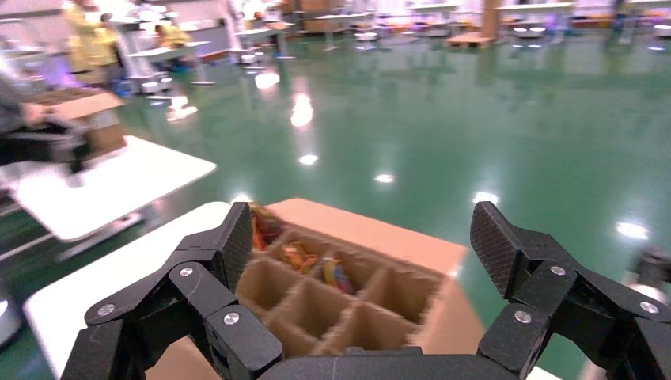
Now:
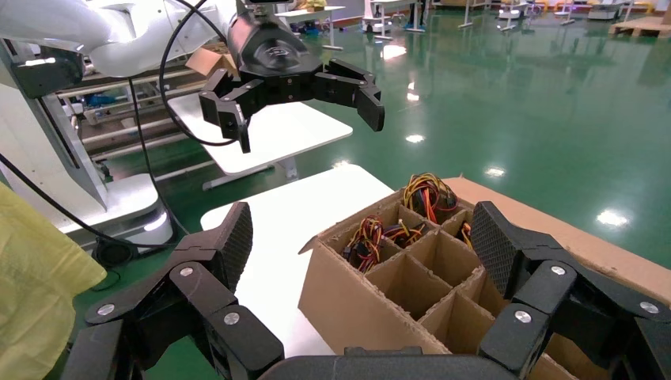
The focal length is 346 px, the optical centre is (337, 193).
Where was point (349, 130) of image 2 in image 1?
[212, 166]
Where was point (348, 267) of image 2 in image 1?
hidden
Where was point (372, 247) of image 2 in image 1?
hidden
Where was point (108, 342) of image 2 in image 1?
on the gripper
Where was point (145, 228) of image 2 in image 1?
out of view
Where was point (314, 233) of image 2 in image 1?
hidden
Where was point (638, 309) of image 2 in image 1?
on the gripper
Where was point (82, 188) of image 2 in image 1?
out of view
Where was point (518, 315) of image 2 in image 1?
on the gripper
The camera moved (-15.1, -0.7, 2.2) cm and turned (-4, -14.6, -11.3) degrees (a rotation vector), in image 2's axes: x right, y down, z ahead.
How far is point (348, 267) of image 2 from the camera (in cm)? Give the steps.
Match in image 1: hidden, so can't triangulate
Depth by eye ~ 48.9 cm
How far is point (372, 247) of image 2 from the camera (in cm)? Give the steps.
Match in image 1: hidden, so can't triangulate
Depth by eye ~ 52.2 cm
